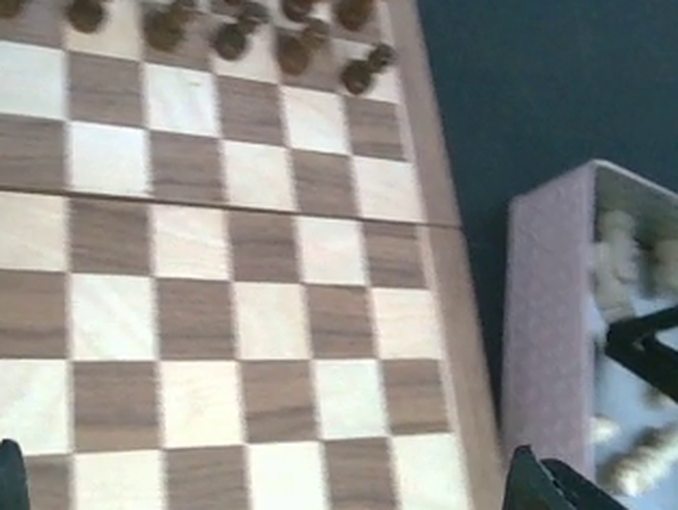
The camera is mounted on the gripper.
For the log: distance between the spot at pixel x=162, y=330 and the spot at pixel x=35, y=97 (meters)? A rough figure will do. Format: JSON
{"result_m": 0.10}
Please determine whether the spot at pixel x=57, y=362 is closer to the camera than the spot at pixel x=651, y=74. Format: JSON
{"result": true}
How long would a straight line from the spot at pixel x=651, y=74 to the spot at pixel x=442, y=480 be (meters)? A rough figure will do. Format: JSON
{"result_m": 0.34}
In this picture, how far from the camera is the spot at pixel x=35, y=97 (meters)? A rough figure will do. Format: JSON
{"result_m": 0.29}
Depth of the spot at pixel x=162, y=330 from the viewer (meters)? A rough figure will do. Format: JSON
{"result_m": 0.29}
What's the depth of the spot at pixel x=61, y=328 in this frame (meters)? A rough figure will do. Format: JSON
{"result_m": 0.27}
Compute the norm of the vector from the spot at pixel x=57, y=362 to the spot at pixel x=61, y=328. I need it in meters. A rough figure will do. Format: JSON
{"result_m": 0.01}
